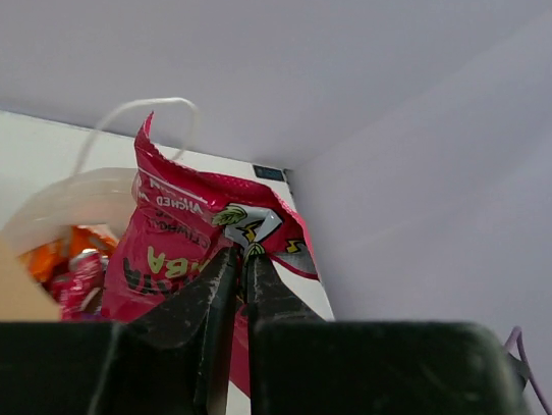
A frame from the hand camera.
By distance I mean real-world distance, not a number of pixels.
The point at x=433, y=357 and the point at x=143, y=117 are 67.7 cm apart.
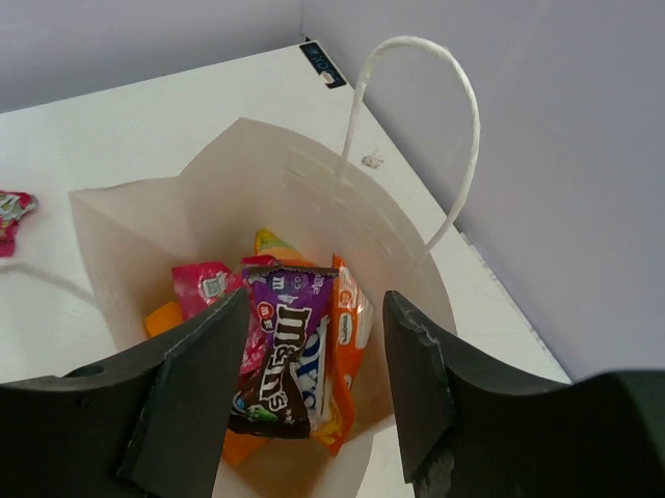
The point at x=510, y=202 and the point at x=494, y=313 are 13.9 cm apart.
